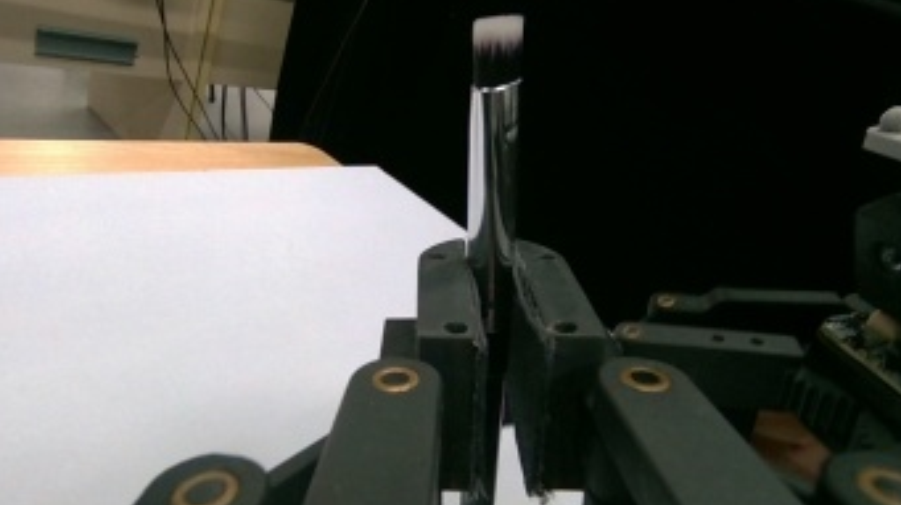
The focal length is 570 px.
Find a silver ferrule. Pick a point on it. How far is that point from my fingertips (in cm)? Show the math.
Where the fingertips would meet: pixel (481, 289), depth ~ 11.2 cm
Silver ferrule: pixel (492, 170), depth ~ 9.0 cm
Forward = object depth - fingertip depth = 9.0 - 11.2 = -2.2 cm
Right of the fingertips ~ 0.0 cm
Down from the fingertips ~ -2.0 cm
Total distance = sqrt(forward**2 + right**2 + down**2) = sqrt((-2.2)**2 + 0.0**2 + (-2.0)**2) = 3.0 cm
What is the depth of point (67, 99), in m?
1.879
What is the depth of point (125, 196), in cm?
38.6
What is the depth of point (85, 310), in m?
0.286
